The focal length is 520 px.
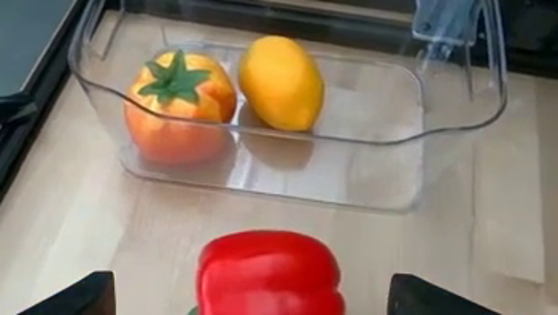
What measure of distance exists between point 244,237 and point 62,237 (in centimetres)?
14.6

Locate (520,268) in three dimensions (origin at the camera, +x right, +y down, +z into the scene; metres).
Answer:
(0.158, 0.074, 0.357)

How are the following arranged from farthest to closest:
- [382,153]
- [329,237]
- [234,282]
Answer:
1. [329,237]
2. [382,153]
3. [234,282]

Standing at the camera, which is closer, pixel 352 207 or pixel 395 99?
pixel 352 207

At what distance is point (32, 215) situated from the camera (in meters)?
0.352

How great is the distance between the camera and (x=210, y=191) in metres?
0.374

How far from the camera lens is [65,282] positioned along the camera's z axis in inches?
12.80

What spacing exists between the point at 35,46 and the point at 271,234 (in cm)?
164.4

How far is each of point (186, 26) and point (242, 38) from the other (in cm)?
5.3

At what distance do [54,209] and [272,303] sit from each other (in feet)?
0.626

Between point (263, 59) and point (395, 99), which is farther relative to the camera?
point (395, 99)

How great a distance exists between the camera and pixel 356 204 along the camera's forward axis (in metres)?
0.376

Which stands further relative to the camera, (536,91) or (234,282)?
(536,91)

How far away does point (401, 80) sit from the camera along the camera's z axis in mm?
450

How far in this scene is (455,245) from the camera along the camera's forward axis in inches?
14.29

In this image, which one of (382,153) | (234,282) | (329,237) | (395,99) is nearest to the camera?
(234,282)

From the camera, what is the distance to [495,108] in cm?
30.0

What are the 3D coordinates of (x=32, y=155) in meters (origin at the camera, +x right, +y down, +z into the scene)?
(-0.192, -0.003, 0.382)

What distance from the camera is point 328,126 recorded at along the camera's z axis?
0.417 metres

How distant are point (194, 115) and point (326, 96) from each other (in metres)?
0.134

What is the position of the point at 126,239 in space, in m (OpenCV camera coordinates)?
(-0.107, 0.057, 0.347)

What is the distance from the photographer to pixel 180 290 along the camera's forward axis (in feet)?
1.079

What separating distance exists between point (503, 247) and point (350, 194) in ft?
0.351
